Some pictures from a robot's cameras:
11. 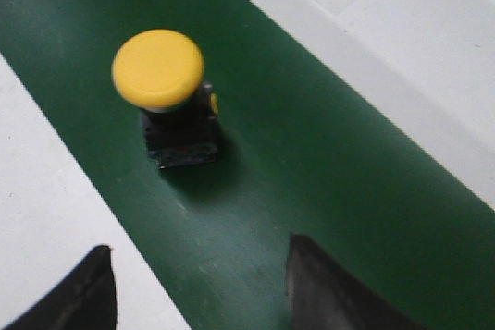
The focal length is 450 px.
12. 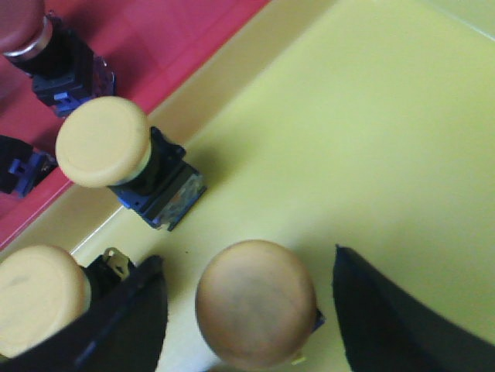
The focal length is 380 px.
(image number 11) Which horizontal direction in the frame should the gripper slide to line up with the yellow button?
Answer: Left.
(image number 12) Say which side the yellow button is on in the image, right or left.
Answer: Left.
